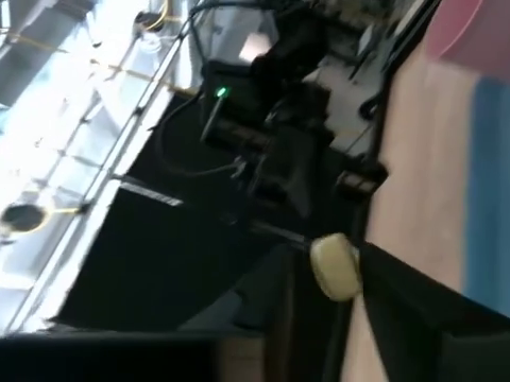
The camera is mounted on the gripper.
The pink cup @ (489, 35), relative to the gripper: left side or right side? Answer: In this image, the pink cup @ (489, 35) sits on the gripper's right.
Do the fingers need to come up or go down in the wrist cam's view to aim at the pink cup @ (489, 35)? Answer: Aiming the end effector at the pink cup @ (489, 35) requires, in the camera image, a move up.
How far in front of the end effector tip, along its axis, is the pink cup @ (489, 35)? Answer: Depth-wise, along the approach, the pink cup @ (489, 35) lies in front of the fingers by 20.1 cm.
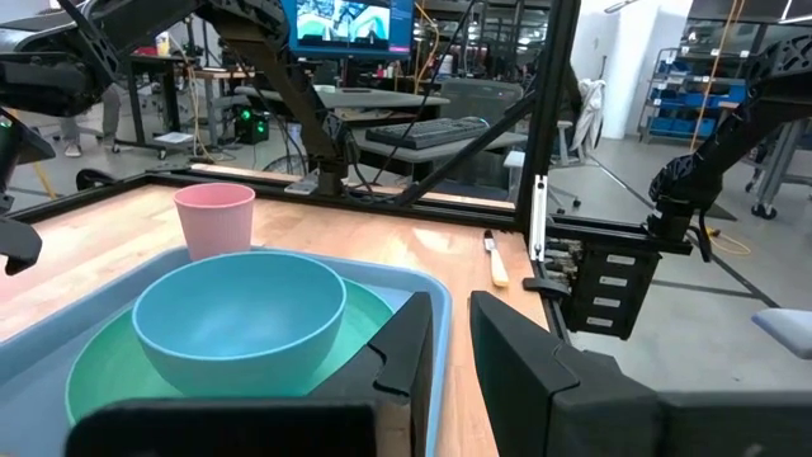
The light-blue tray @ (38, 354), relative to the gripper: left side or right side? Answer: In this image, the light-blue tray @ (38, 354) sits on the gripper's left.
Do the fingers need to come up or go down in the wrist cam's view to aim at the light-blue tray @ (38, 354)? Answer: Aiming the end effector at the light-blue tray @ (38, 354) requires, in the camera image, a move down.
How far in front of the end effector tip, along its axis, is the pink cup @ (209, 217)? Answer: Depth-wise, along the approach, the pink cup @ (209, 217) lies in front of the fingers by 30.6 cm.
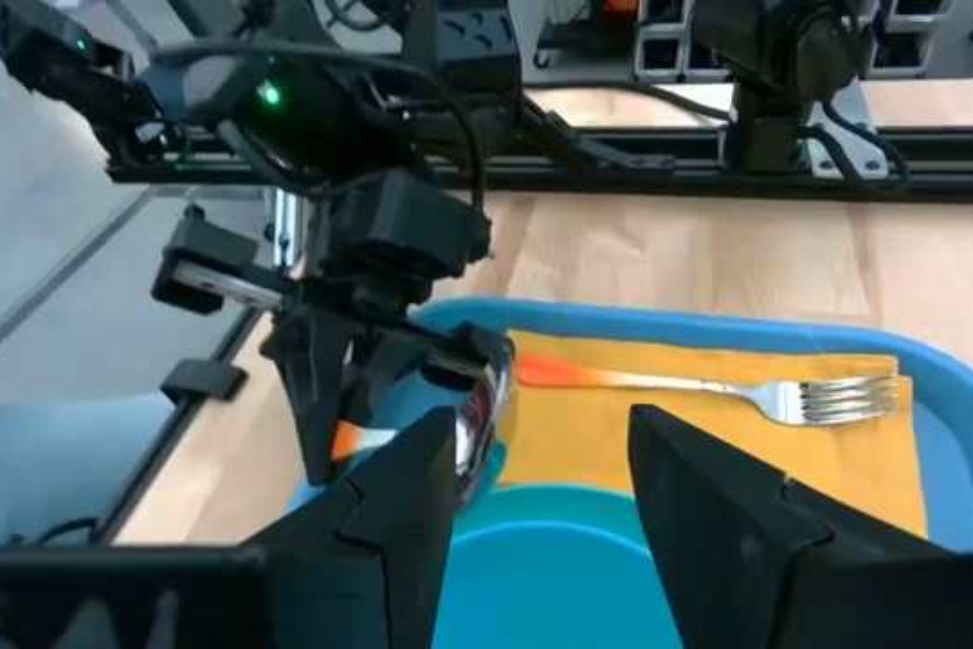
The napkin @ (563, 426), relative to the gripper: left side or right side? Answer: In this image, the napkin @ (563, 426) sits on the gripper's right.
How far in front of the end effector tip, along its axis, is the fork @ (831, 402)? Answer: Depth-wise, along the approach, the fork @ (831, 402) lies in front of the fingers by 17.7 cm.
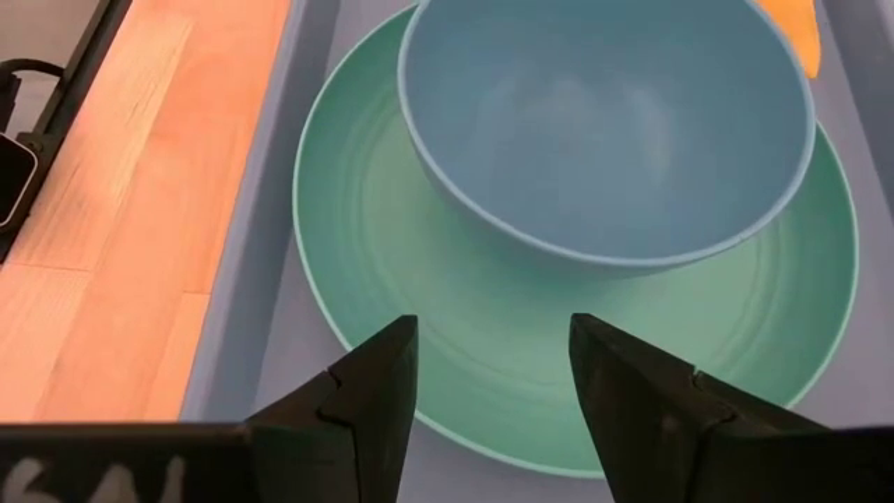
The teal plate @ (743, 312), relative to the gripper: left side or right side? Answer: In this image, the teal plate @ (743, 312) sits on the gripper's right.
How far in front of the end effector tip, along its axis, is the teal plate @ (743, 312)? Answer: Depth-wise, along the approach, the teal plate @ (743, 312) lies in front of the fingers by 8.2 cm.
